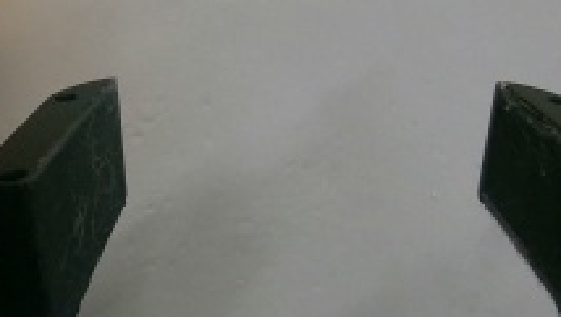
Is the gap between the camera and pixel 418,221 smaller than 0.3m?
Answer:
yes
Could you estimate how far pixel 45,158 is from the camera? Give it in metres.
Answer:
0.077m.
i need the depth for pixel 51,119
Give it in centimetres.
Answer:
8.9cm, roughly.
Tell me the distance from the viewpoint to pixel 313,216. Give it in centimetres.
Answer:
Around 13.9cm.
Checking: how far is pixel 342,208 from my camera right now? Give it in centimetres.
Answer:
14.2cm from the camera.
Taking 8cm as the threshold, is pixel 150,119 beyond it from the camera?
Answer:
yes
